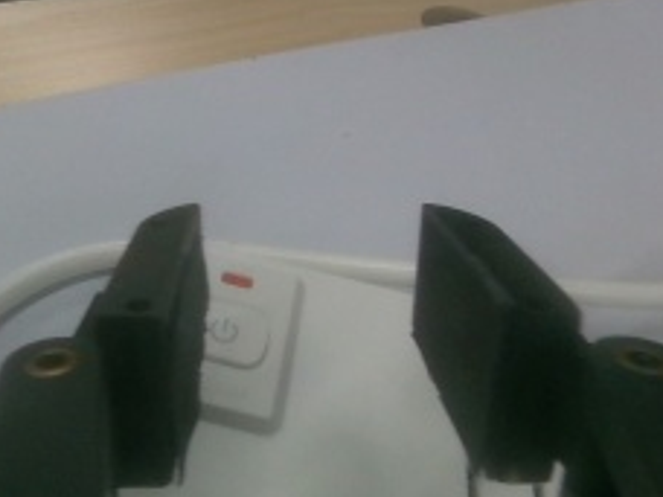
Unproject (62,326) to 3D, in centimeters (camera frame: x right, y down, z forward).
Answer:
(-6.5, 1.9, 14.5)

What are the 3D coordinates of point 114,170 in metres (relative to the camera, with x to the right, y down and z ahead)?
(-0.065, -0.024, 0.182)

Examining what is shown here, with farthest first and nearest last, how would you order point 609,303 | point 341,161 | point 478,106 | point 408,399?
1. point 478,106
2. point 341,161
3. point 609,303
4. point 408,399

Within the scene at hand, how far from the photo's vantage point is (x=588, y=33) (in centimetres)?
33.0

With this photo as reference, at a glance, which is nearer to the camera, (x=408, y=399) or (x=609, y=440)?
(x=609, y=440)

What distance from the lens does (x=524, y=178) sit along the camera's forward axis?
232 mm

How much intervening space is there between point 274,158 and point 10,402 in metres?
0.152

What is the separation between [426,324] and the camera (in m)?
0.100

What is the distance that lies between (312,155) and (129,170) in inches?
2.39

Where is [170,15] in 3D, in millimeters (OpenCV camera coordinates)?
(-77, -111, 287)

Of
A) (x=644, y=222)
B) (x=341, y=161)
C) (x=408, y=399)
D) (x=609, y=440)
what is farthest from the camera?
(x=644, y=222)

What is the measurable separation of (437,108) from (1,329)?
0.576 feet

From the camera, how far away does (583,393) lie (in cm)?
7.1

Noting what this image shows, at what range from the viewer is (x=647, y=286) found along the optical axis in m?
0.180

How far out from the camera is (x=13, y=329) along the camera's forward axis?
0.461 feet

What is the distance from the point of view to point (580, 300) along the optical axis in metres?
0.174

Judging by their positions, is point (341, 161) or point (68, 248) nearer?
point (68, 248)

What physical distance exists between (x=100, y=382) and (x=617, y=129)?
0.844ft

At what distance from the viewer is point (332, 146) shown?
21.6 centimetres

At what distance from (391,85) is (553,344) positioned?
191 millimetres

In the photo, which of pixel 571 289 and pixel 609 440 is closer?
pixel 609 440

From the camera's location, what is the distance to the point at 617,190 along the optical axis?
24.2 cm

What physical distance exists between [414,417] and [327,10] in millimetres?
257
